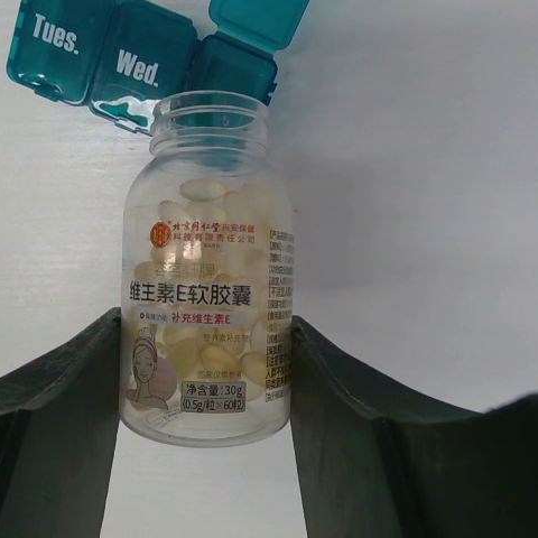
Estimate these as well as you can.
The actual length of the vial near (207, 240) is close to 9.1 centimetres.
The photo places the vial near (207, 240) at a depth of 10.8 centimetres.
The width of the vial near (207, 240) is 4.7 centimetres.
